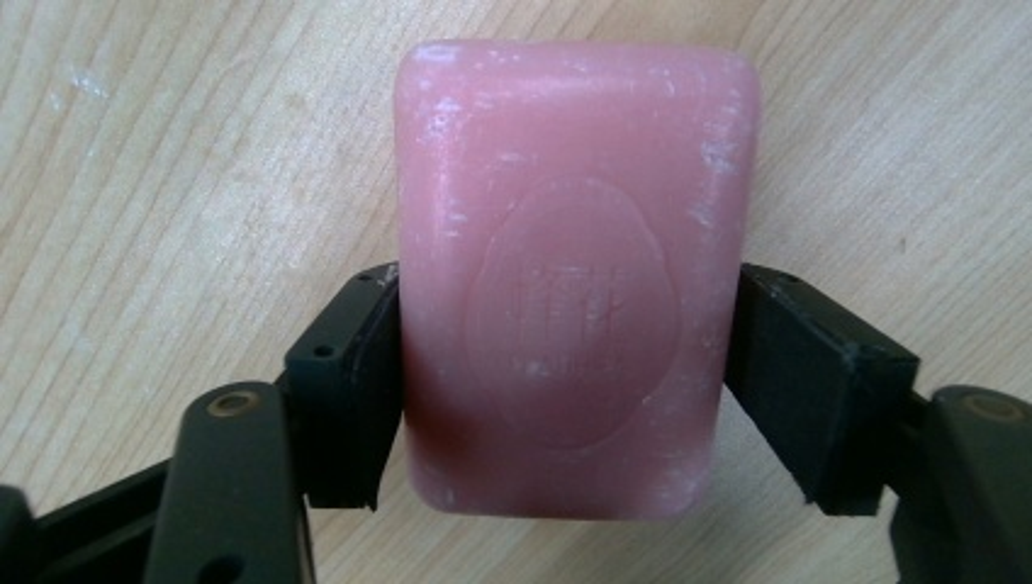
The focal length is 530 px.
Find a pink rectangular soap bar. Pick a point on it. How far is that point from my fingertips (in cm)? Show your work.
Where the fingertips would meet: at (563, 301), depth ≈ 11.2 cm
Pink rectangular soap bar: at (578, 142), depth ≈ 6.2 cm
Ahead = object depth - fingertip depth = 6.2 - 11.2 = -5.0 cm
Right of the fingertips ≈ -0.3 cm
Down from the fingertips ≈ -2.0 cm
Straight-line distance = √(ahead² + right² + down²) = √((-5.0)² + (-0.3)² + (-2.0)²) = 5.4 cm
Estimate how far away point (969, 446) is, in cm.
5.5
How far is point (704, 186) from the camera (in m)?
0.063
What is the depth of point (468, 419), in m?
0.075
